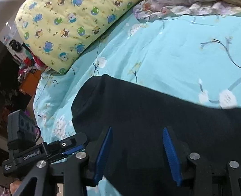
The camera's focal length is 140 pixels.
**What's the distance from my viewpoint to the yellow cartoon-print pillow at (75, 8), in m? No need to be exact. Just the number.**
0.34

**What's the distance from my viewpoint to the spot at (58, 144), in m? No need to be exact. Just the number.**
0.18

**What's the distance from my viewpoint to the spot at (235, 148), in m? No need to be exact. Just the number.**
0.09

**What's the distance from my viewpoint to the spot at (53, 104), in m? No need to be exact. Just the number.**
0.42

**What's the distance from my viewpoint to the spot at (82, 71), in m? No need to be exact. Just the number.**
0.41

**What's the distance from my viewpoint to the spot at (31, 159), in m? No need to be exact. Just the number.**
0.16

